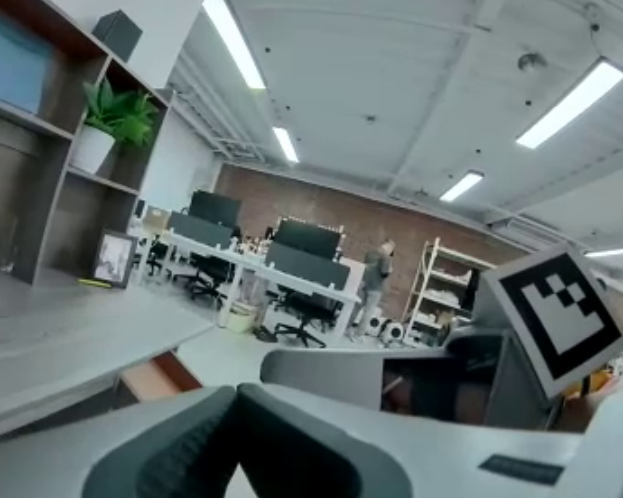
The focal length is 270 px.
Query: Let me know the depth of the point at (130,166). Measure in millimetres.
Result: 639 millimetres
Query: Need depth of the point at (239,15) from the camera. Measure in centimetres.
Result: 193.9 centimetres
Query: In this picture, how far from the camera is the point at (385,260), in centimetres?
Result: 433.4 centimetres
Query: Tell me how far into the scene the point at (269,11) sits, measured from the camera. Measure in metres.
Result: 1.887 metres
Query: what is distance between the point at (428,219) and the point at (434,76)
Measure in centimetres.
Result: 329.3 centimetres
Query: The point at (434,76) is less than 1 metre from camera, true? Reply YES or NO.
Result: NO
